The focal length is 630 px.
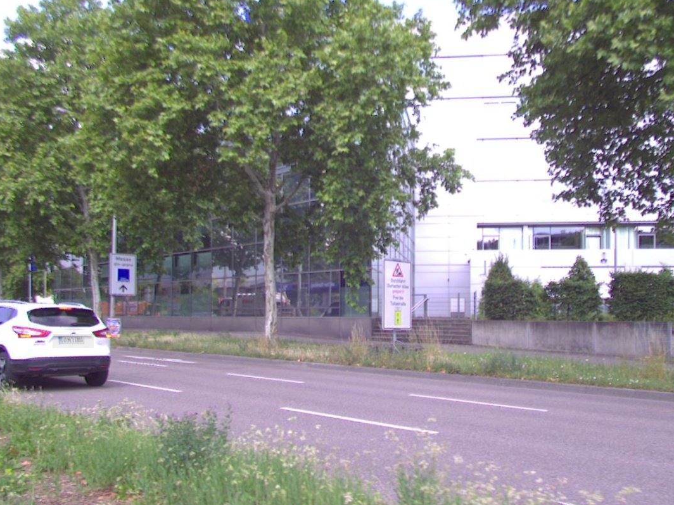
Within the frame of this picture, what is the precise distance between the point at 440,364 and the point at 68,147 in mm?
23070

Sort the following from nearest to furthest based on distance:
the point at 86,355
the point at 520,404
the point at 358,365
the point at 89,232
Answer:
the point at 86,355, the point at 520,404, the point at 358,365, the point at 89,232

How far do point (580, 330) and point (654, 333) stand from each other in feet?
9.31

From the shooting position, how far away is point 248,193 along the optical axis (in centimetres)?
2235

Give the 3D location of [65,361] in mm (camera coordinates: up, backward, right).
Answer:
(-1584, -9711, -3965)

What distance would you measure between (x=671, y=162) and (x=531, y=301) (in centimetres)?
1145

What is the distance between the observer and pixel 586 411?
32.2ft

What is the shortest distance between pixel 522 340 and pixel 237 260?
1190 inches

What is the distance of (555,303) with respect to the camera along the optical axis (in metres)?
24.6

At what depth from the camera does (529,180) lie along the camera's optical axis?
53265mm

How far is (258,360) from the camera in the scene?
2048 centimetres

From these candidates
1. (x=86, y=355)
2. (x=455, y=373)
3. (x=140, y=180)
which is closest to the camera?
(x=86, y=355)

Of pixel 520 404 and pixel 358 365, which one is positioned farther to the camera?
pixel 358 365

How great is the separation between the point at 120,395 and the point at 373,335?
2081cm

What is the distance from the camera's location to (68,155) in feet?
100

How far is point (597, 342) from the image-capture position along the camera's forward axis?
75.1 ft

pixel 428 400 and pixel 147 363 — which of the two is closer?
pixel 147 363

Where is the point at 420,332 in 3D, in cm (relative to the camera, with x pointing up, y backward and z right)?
(-380, -3040, 409)

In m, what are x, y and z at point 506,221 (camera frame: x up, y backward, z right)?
(2.56, -53.26, 14.57)

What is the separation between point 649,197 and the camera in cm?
1429

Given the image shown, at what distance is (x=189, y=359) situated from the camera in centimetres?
2322

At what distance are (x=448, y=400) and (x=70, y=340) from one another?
6275 mm

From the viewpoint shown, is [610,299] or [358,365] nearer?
[358,365]
